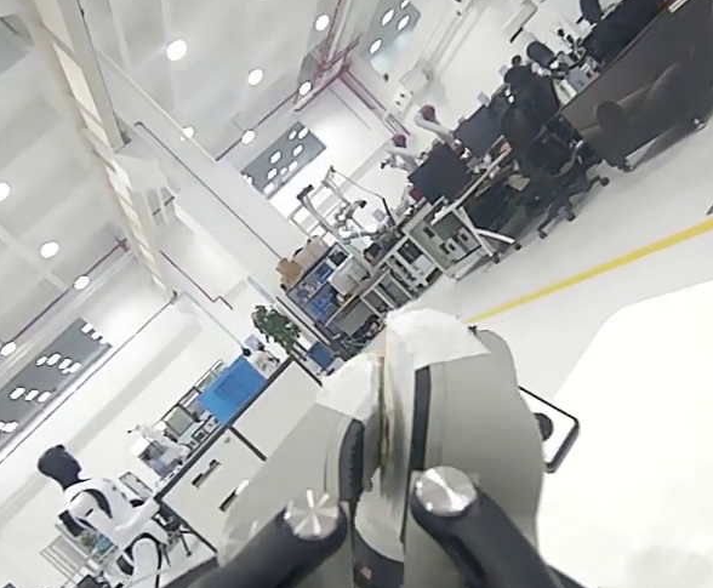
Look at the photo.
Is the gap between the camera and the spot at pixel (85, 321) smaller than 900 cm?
yes
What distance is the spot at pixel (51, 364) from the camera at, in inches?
The spot at pixel (51, 364) sits about 263.1 in away.
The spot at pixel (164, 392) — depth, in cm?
688.0 cm from the camera.
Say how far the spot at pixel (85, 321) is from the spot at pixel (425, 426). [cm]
approx 751.1 cm
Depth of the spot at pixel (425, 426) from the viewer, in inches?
It's about 4.7 in away.
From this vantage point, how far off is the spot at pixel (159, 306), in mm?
Approximately 7179 mm.
